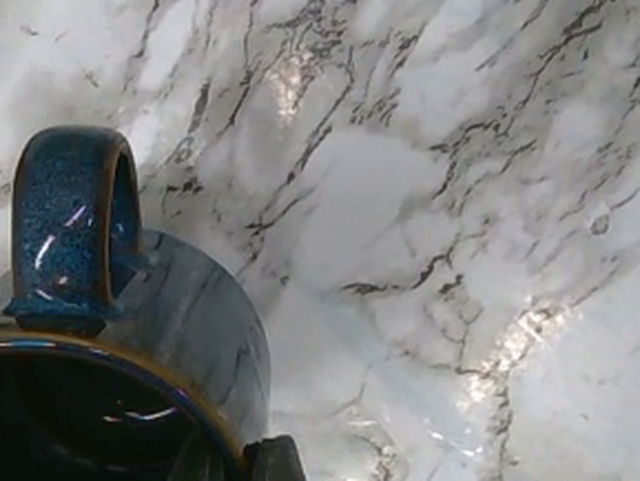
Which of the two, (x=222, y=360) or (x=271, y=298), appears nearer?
(x=222, y=360)

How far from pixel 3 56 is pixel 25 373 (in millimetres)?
84

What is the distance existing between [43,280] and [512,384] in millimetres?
133

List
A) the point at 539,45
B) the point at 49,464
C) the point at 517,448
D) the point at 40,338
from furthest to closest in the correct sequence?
1. the point at 517,448
2. the point at 539,45
3. the point at 49,464
4. the point at 40,338

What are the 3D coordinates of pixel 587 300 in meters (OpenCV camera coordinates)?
(0.065, 0.015, 0.212)

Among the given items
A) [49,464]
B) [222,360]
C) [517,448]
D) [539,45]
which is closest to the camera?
[222,360]

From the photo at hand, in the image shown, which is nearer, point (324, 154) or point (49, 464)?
point (49, 464)

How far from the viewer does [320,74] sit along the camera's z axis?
0.679 feet

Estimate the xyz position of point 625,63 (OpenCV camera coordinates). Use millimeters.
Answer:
(67, -39, 200)

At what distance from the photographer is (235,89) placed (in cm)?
20.9

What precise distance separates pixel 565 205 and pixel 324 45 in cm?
6.7

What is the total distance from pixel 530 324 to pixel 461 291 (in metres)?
0.019

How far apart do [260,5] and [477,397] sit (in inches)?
4.29

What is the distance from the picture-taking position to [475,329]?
217mm

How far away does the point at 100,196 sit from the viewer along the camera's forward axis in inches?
5.02

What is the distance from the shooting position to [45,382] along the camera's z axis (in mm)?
173

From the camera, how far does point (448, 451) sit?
224 millimetres

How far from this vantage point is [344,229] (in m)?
0.214

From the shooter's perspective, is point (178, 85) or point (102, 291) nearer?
point (102, 291)

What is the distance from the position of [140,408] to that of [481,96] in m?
0.104

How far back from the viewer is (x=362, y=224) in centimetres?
21.4

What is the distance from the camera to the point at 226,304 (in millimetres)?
162

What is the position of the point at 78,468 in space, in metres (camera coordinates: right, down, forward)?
(-0.050, 0.047, 0.175)
